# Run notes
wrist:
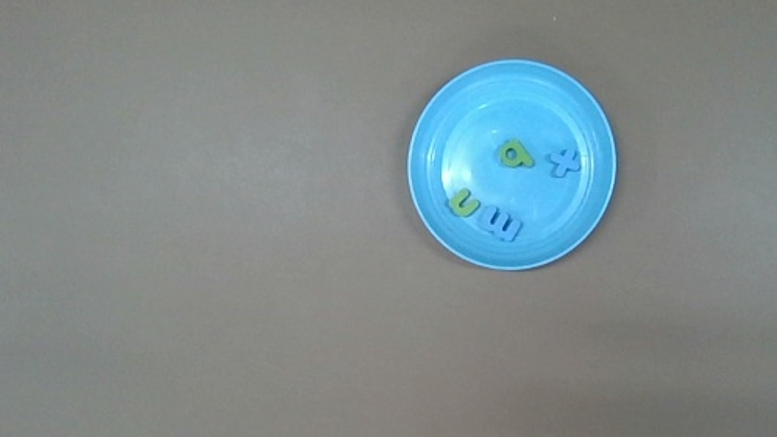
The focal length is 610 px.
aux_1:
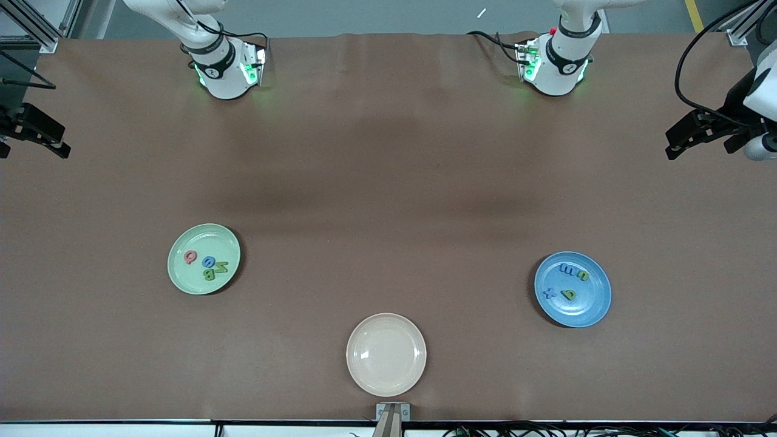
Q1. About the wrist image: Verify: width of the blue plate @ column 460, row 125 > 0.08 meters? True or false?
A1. true

